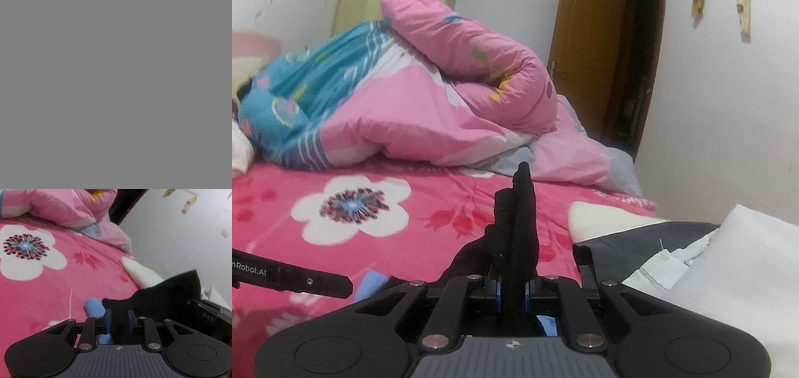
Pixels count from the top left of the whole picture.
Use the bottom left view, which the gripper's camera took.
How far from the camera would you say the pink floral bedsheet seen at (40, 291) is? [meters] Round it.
0.17 meters
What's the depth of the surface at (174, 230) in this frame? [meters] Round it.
1.23 meters
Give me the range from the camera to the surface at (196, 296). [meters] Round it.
0.19 meters
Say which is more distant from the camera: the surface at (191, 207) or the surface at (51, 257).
The surface at (191, 207)
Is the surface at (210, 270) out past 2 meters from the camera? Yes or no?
No
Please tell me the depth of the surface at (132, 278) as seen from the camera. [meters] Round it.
0.47 meters
